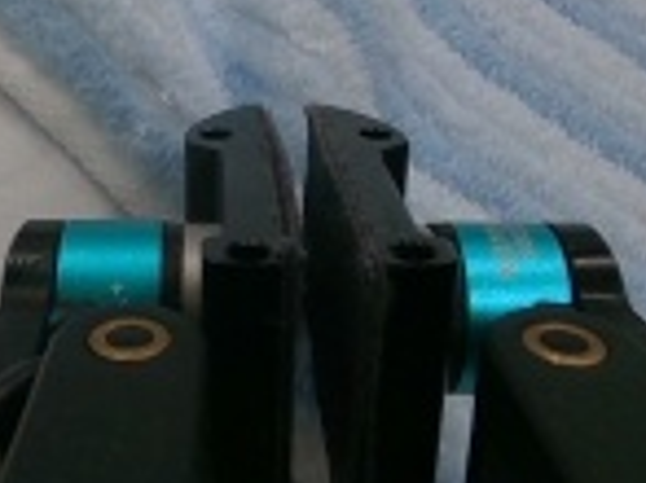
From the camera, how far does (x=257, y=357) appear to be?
77 mm

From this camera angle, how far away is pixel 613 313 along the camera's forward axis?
0.272ft

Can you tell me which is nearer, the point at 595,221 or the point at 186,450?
the point at 186,450

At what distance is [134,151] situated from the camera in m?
0.119

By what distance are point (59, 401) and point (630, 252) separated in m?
0.094

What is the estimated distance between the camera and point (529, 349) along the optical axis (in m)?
0.074

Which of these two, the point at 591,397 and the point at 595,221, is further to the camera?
the point at 595,221

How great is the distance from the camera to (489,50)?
144 millimetres

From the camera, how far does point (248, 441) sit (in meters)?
0.079

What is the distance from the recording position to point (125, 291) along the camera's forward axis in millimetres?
81

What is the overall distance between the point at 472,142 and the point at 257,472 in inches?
2.79

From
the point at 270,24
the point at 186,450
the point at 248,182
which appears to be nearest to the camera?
the point at 186,450

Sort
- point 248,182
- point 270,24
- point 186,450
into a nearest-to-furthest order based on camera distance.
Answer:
point 186,450
point 248,182
point 270,24

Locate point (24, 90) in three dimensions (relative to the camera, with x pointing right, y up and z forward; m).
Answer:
(-0.039, 0.020, 0.119)

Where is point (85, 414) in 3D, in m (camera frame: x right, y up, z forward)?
(-0.015, -0.011, 0.062)

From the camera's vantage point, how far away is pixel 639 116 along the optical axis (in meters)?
0.145

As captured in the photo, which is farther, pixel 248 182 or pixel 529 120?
pixel 529 120

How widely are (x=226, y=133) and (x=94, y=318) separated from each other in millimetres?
31

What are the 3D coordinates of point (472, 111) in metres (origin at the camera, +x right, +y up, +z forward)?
(0.021, 0.019, 0.139)

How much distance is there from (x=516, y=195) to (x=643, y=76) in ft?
0.105

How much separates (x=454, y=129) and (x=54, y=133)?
0.055 metres

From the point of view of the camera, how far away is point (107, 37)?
0.412 ft
